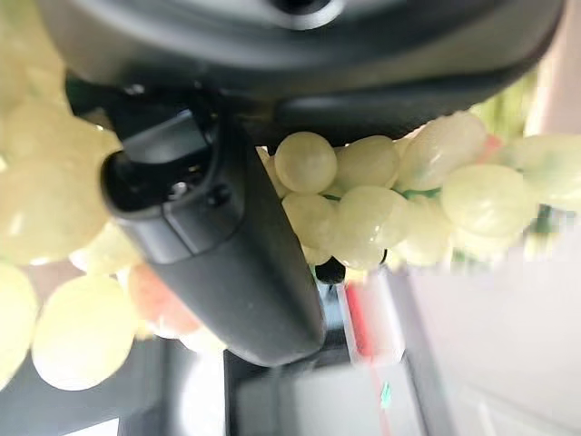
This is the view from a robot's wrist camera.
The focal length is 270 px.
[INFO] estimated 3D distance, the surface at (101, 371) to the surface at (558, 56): 26.7 centimetres.
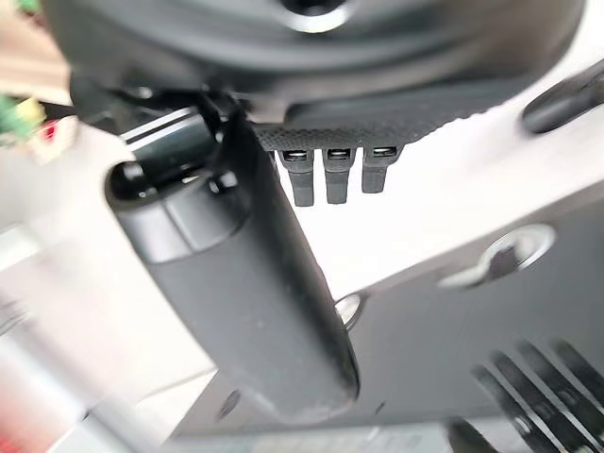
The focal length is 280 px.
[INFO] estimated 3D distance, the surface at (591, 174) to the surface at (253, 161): 65.4 centimetres.
